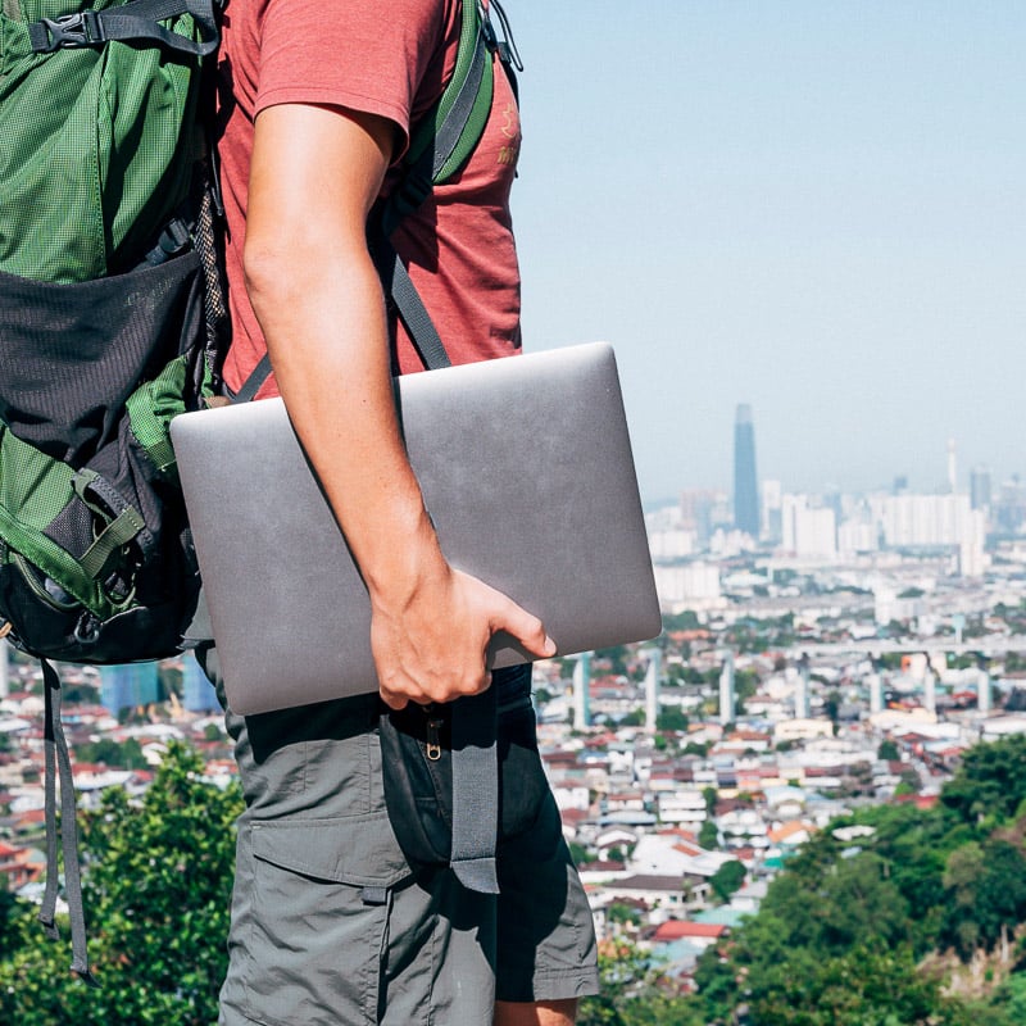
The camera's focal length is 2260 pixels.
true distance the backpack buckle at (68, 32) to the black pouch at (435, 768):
2 feet
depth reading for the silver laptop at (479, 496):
6 feet
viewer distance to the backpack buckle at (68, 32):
6 feet
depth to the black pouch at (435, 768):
6 feet
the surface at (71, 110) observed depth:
6 feet
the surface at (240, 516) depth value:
6 feet
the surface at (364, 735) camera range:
6 feet
